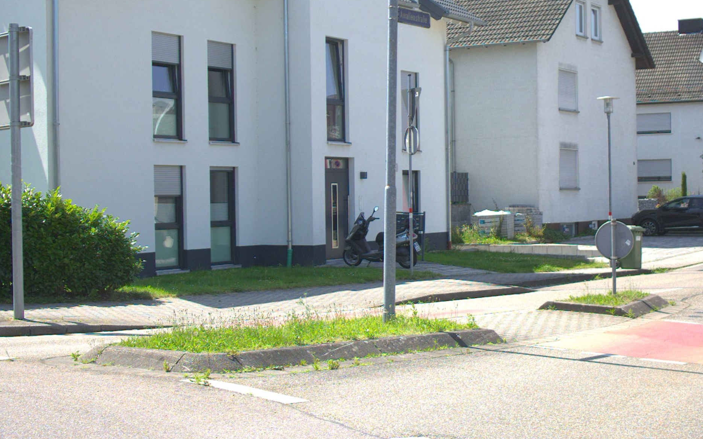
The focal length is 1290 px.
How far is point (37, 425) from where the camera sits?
27.7 ft

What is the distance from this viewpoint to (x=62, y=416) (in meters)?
8.95

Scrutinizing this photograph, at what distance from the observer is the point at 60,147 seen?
24.4 m

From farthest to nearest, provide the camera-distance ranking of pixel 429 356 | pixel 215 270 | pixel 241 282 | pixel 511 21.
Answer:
pixel 511 21
pixel 215 270
pixel 241 282
pixel 429 356

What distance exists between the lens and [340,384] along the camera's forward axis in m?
10.9

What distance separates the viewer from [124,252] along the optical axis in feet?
68.7

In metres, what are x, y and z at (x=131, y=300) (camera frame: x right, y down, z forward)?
(-3.53, 1.29, 20.71)

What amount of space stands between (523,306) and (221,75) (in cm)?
1264

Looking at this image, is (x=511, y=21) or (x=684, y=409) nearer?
(x=684, y=409)

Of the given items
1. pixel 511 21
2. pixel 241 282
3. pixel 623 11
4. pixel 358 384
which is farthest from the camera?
pixel 623 11

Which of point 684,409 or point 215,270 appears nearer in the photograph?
point 684,409

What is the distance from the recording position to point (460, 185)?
38288 millimetres

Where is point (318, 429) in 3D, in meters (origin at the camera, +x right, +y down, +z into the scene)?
(-0.22, 1.42, 8.77)

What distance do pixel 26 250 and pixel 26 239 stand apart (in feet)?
9.21

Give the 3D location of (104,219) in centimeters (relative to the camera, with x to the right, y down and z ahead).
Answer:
(-400, -1, 2091)

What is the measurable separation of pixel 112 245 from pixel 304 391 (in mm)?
11045

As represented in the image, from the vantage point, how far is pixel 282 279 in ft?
81.5

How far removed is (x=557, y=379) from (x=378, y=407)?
9.31 ft

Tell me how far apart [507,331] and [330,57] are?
14.7m

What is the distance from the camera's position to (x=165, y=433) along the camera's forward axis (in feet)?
27.1

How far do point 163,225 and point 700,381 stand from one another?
1661 cm

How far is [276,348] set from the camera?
12.1 metres

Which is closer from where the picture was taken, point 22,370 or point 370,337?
point 22,370
